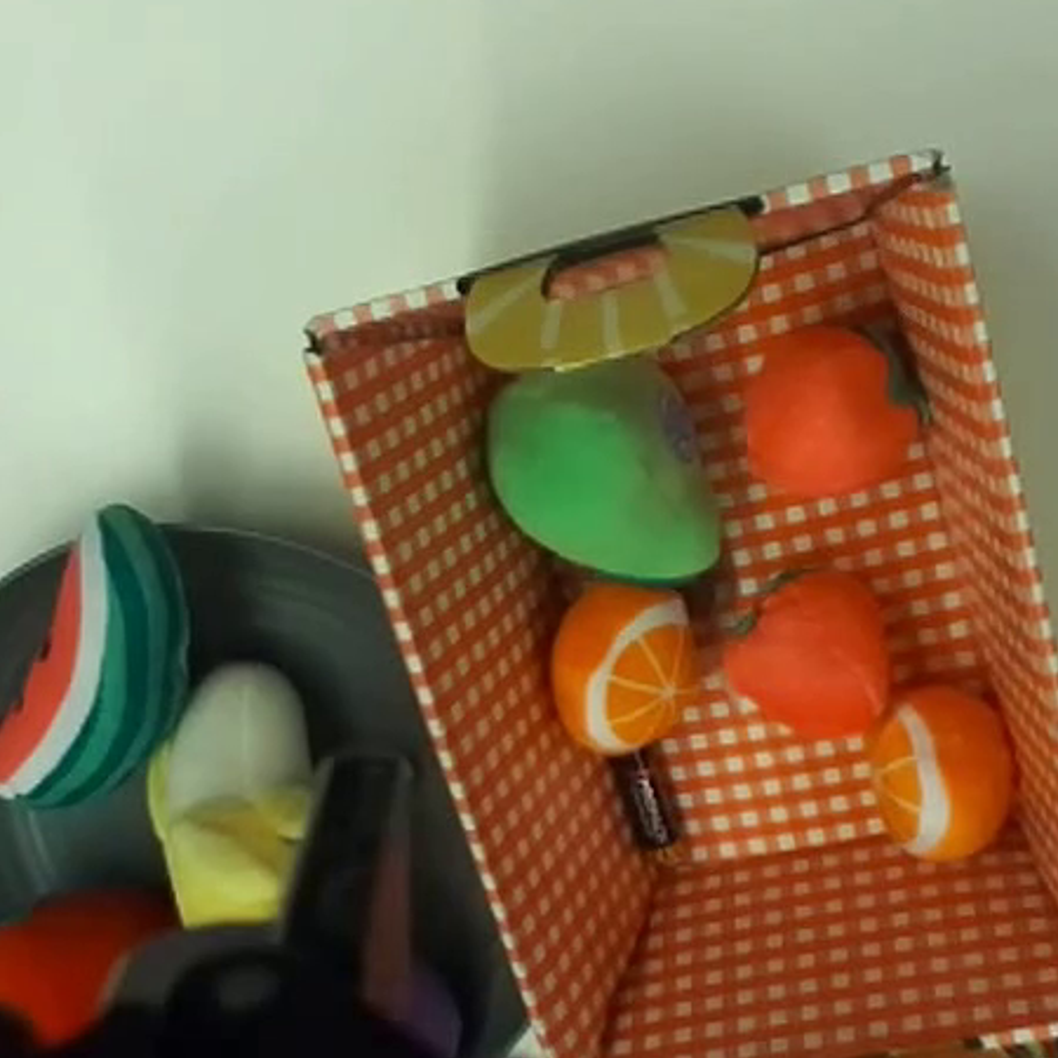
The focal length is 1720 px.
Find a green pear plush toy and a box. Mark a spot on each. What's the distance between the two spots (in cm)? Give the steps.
Green pear plush toy: pixel (600, 485), depth ≈ 51.7 cm
Box: pixel (788, 960), depth ≈ 56.3 cm
Gap across the image ≈ 16.5 cm
Depth gap = 56.3 − 51.7 = 4.6 cm
Distance = √(gap across the image² + depth gap²) = √(16.5² + 4.6²) = 17.1 cm
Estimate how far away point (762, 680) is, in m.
0.547
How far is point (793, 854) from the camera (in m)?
0.608
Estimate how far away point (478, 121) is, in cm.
54.9
